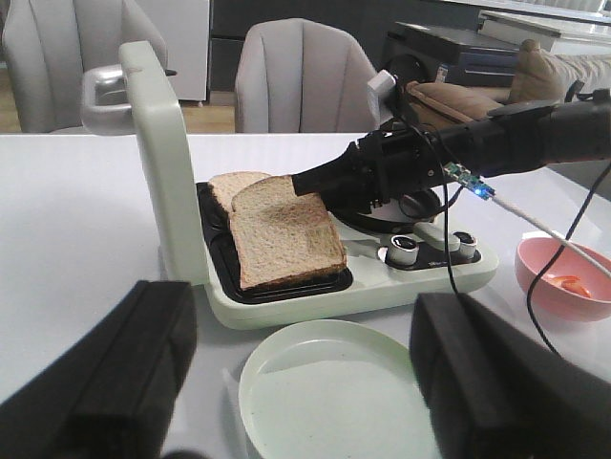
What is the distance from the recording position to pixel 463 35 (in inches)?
93.41

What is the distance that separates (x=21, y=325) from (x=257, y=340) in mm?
224

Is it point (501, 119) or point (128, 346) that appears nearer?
point (128, 346)

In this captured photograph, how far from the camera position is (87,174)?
726mm

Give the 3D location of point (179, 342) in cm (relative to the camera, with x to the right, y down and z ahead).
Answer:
(-2.4, 2.5, 8.9)

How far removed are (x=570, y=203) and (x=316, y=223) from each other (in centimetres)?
62.4

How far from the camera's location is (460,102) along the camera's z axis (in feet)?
5.924

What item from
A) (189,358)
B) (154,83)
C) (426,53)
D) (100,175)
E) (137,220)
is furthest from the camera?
(426,53)

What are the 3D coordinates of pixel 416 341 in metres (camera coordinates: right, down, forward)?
(0.025, 0.031, 0.108)

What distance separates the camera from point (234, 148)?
895 millimetres

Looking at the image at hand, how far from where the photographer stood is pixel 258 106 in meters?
1.377

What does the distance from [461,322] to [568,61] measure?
84.41 inches

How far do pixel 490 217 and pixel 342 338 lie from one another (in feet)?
1.417

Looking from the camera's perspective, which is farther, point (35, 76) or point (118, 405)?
point (35, 76)

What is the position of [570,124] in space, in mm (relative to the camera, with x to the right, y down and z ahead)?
(236, -75, 423)

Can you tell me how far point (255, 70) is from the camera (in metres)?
1.351

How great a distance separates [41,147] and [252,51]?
0.732 m

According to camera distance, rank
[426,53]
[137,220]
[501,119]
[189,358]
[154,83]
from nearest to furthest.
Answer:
1. [189,358]
2. [154,83]
3. [501,119]
4. [137,220]
5. [426,53]

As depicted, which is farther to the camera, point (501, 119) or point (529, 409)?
point (501, 119)

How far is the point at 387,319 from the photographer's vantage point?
528mm

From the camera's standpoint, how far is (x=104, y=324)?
86mm

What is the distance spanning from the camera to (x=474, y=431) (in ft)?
0.251

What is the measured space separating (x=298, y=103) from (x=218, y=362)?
1152mm
